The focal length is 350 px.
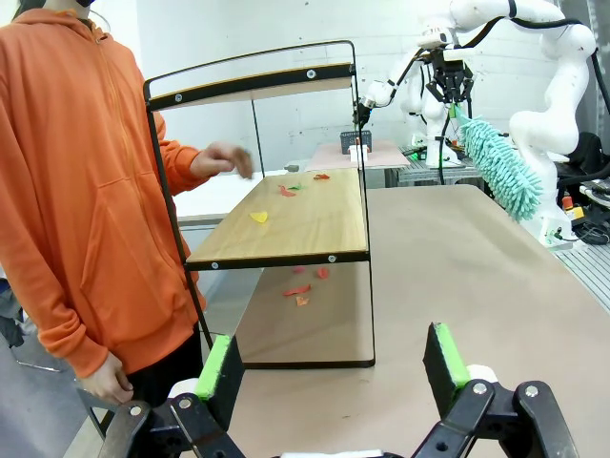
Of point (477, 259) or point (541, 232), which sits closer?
point (477, 259)

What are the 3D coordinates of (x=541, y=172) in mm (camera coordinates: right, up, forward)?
(679, 178, 819)

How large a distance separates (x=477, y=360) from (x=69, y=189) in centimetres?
59.0

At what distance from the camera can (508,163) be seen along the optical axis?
57.8 centimetres

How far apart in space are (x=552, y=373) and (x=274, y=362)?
1.191 ft

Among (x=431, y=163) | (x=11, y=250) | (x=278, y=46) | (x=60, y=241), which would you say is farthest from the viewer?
(x=278, y=46)

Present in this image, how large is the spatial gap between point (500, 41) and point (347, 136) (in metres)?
2.347

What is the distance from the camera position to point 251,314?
1.788 ft

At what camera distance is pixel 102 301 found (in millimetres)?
460

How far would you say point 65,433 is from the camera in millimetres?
1110

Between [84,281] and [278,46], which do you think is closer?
[84,281]

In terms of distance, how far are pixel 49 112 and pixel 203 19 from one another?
113.02 inches

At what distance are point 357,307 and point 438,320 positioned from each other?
5.01 inches

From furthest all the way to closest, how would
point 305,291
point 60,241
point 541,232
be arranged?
point 541,232
point 305,291
point 60,241

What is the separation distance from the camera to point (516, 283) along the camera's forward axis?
51.2cm

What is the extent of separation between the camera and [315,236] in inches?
15.28

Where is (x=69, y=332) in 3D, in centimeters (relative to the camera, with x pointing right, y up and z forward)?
(-33.4, -13.9, 39.3)

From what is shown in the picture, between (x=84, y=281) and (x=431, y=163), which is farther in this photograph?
(x=431, y=163)

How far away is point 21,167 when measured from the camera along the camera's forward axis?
33.3 centimetres

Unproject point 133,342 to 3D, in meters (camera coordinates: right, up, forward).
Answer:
(-0.287, -0.180, 0.509)

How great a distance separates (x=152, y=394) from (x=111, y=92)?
1.867ft

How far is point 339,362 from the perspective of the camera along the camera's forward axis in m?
0.408

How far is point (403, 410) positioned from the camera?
1.088 ft
